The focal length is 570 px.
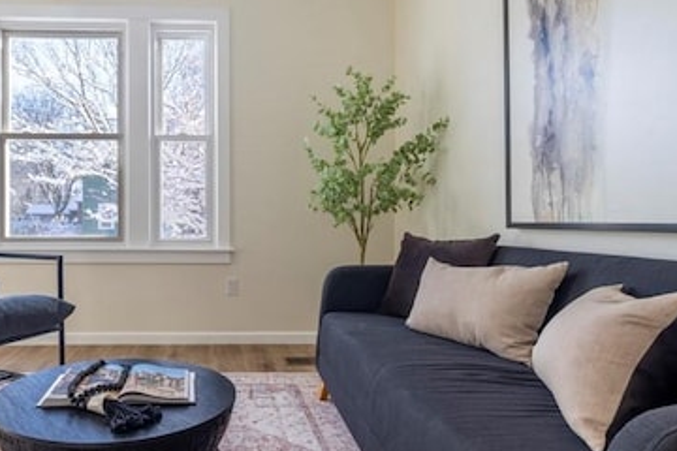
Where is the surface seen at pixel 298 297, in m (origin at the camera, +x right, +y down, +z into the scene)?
(-0.29, 0.49, 3.91)

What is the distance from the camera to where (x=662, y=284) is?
1.58 metres

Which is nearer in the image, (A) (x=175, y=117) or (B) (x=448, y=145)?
(B) (x=448, y=145)

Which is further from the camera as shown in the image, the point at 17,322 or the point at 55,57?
the point at 55,57

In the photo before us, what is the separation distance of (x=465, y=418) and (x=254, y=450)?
1063mm

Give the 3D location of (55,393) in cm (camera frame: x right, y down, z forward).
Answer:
(-79, 47, 151)

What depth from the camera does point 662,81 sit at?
69.7 inches

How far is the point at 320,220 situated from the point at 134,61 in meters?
1.66

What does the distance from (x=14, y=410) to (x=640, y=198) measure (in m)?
1.91

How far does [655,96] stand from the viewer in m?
1.80

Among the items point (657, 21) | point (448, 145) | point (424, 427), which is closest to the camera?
point (424, 427)

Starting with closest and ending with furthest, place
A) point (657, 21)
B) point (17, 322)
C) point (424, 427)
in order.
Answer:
point (424, 427), point (657, 21), point (17, 322)

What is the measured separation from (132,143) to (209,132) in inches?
20.8

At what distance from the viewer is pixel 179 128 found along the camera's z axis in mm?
3832

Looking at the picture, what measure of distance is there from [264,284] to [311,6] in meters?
1.94

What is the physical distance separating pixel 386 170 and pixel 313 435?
57.8 inches

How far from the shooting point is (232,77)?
3.80 m

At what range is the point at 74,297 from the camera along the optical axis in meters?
3.62

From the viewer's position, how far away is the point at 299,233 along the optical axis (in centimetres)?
391

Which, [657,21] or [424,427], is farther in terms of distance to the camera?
[657,21]

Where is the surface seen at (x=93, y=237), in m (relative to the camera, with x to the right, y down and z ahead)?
(-1.68, 0.08, 3.70)

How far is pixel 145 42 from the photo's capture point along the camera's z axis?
370 cm

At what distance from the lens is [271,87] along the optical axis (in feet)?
12.7
